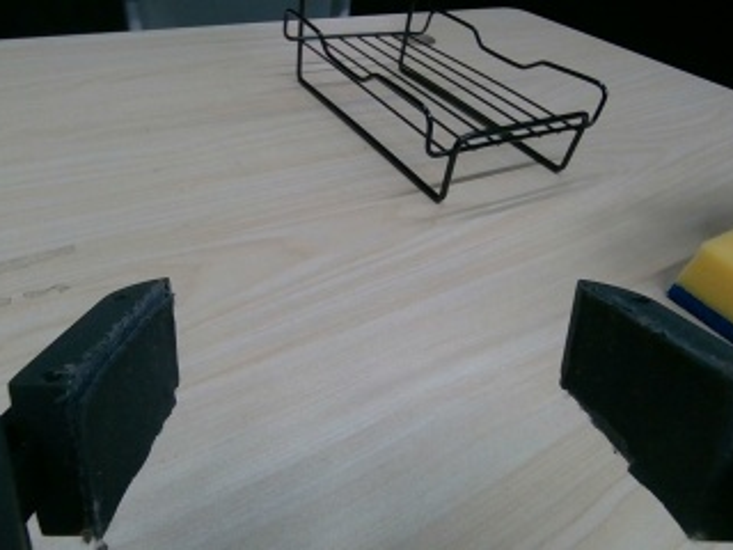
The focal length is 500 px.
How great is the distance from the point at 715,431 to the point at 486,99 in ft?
1.327

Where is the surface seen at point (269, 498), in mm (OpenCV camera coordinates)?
(-32, 74, 161)

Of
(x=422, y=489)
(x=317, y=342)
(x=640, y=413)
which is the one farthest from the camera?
(x=317, y=342)

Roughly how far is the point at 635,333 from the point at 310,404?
131 millimetres

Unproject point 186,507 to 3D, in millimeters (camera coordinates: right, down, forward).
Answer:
(-58, 75, 155)

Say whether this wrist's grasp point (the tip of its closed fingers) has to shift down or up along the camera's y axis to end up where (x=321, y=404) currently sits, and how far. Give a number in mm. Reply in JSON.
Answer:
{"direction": "down", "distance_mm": 42}

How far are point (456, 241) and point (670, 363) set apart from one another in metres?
0.204

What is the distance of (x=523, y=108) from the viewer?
420 mm

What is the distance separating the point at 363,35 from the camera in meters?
0.480

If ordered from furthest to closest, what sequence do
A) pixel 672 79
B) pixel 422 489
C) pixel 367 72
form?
pixel 672 79 > pixel 367 72 > pixel 422 489

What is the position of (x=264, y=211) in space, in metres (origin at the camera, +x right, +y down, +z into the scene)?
(-0.058, -0.035, 0.275)

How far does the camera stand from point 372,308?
0.763 ft

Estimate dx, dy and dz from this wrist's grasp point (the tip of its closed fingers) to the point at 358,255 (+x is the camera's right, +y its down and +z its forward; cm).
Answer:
(-0.5, -1.8, 14.5)

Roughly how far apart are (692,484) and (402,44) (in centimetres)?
51.2

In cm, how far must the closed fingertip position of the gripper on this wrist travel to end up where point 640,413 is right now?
5.5

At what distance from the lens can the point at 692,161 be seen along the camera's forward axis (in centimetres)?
39.5

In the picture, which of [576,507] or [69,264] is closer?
[576,507]

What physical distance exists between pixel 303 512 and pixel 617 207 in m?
0.276

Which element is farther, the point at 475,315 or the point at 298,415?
the point at 475,315

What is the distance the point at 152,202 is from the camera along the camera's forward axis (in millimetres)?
266

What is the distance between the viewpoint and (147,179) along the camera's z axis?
28.1 cm

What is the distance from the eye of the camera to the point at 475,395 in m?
0.205

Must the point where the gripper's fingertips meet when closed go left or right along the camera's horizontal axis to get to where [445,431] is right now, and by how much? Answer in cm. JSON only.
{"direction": "right", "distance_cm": 2.9}

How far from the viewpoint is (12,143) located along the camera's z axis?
0.291 m

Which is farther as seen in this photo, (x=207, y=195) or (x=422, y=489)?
(x=207, y=195)

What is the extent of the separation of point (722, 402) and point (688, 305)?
222mm

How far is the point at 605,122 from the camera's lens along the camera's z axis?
43.1 cm
